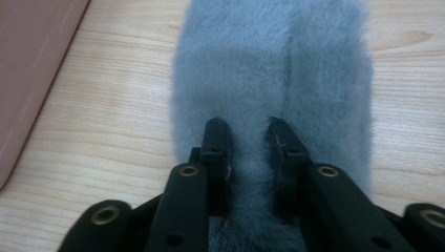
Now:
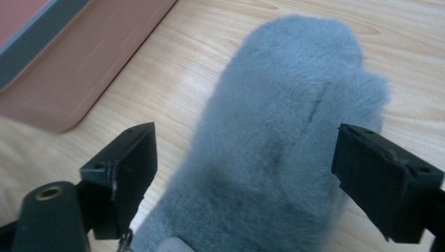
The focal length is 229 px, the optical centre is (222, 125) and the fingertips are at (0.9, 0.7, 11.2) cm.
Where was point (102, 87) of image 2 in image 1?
[25, 127]
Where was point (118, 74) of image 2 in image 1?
[42, 104]
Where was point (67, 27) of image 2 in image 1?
out of view
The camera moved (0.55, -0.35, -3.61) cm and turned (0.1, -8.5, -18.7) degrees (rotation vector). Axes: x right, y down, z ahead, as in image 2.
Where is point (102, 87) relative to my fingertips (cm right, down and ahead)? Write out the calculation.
Match in image 1: (25, 127)
Lens distortion: small
Corrected for the turn = (25, 127) rotated by (-0.1, 8.5, 18.7) degrees = (86, 76)
Disparity in x = 86 - 102 = -16 px
Pixels from centre = 86 - 222 = -136 px
Depth = (focal length · move right - pixels from centre · move ahead) / disparity = (229 · 0.55 - (-136) · (-3.61)) / (-16) = (125.95 - 490.96) / (-16) = -365.01 / (-16) = 22.8 cm
Right of the camera = (x - centre x) · depth / focal length = (102 - 222) · 22.8 / 229 = -11.9 cm
Down from the camera = (y - centre y) · depth / focal length = (87 - 125) · 22.8 / 229 = -3.8 cm
From the fingertips = (right, down, depth) - fingertips = (-11.9, -3.8, 22.8) - (0.9, 0.7, 11.2) = (-12.8, -4.5, 11.6) cm
Between the fingers? no
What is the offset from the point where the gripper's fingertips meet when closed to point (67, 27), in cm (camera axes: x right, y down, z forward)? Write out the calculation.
Match in image 1: out of view, so can't triangulate
Depth ≈ 16.9 cm
Right of the camera = (x - centre x) · depth / focal length = (67 - 222) · 16.9 / 229 = -11.4 cm
Down from the camera = (y - centre y) · depth / focal length = (27 - 125) · 16.9 / 229 = -7.2 cm
From the fingertips = (right, down, depth) - fingertips = (-11.4, -7.2, 16.9) - (0.9, 0.7, 11.2) = (-12.3, -7.9, 5.7) cm
Between the fingers? no
